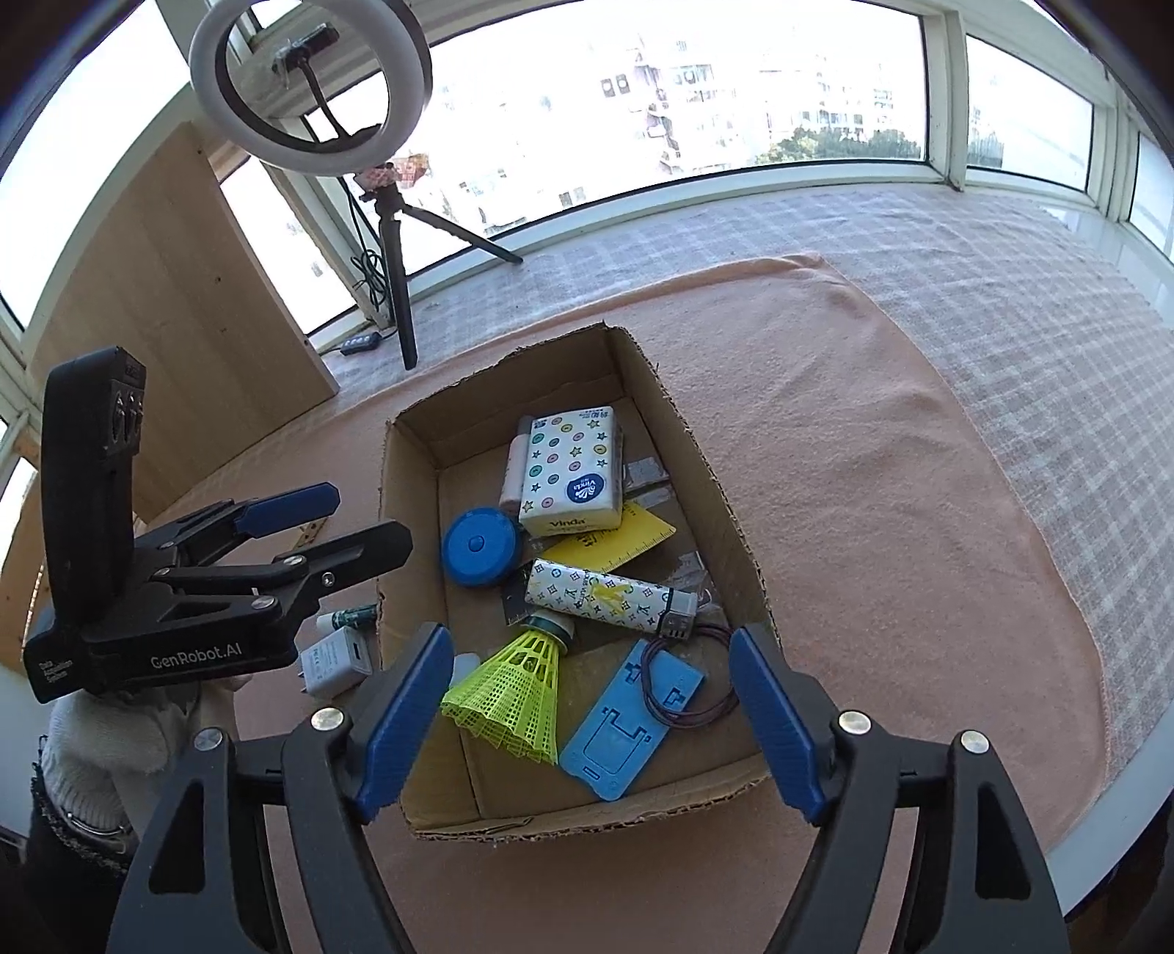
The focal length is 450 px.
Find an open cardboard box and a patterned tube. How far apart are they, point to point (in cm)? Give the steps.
Open cardboard box: pixel (705, 470), depth ≈ 19.8 cm
Patterned tube: pixel (602, 595), depth ≈ 21.1 cm
Gap in the image plane ≈ 7.4 cm
Depth gap = 21.1 - 19.8 = 1.3 cm
Straight-line distance = sqrt(gap in the image plane^2 + depth gap^2) = sqrt(7.4^2 + 1.3^2) = 7.5 cm
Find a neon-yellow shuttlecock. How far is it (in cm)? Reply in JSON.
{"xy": [514, 698], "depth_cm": 18.5}
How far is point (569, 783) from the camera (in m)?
0.194
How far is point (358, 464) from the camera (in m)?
0.374
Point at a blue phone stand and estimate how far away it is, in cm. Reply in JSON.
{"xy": [632, 727], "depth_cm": 19.4}
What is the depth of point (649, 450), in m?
0.281
